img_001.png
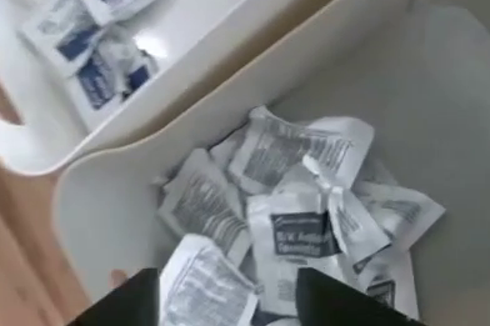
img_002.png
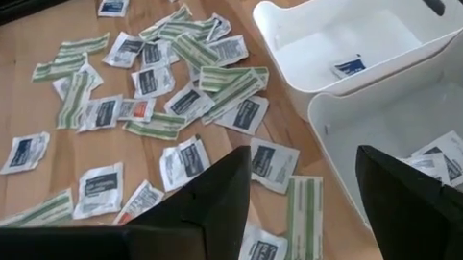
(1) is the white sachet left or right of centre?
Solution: left
